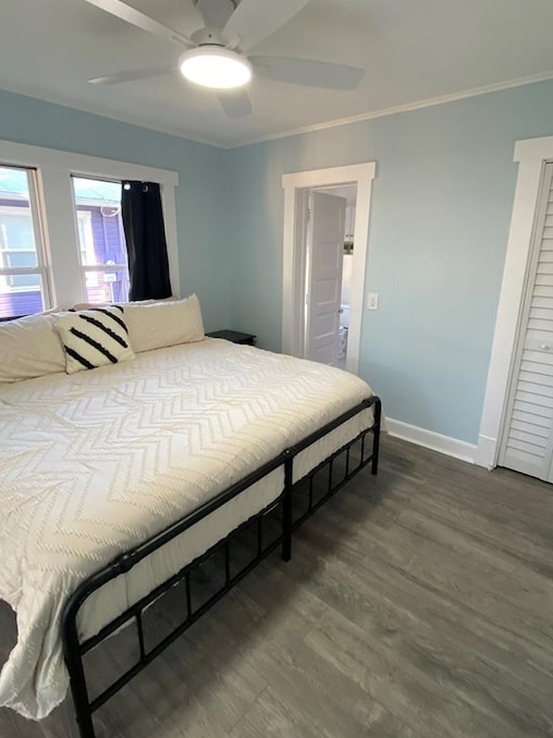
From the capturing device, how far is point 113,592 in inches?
47.3

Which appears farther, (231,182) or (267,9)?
(231,182)

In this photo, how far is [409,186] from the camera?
2.56m

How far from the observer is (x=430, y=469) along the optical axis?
8.81ft

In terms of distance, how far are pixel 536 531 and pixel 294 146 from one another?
3273 millimetres

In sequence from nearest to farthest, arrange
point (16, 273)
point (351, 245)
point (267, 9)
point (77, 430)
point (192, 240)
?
point (267, 9), point (77, 430), point (16, 273), point (192, 240), point (351, 245)

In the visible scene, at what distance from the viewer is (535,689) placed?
143cm

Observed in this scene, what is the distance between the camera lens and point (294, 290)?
3.56 metres

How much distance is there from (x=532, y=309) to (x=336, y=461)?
163cm

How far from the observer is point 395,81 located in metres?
2.05

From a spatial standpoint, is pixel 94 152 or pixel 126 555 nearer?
pixel 126 555

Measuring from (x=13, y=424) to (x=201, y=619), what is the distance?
3.84 ft

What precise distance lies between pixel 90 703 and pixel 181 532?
0.51 metres

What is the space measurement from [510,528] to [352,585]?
1.02 m

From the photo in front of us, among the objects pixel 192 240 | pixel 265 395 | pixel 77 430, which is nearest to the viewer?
pixel 77 430

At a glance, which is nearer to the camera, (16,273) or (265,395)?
(265,395)

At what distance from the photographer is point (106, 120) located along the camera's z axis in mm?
2765

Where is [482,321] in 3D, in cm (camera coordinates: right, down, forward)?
(140, -34, 248)

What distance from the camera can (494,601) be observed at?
5.71 ft

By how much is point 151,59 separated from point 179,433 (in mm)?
2003

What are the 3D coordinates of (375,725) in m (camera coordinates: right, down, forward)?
(0.32, 1.15, 1.33)

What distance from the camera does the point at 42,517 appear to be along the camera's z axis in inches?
46.5

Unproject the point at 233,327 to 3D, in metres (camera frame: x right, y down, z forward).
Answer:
(-0.48, -0.49, 4.22)
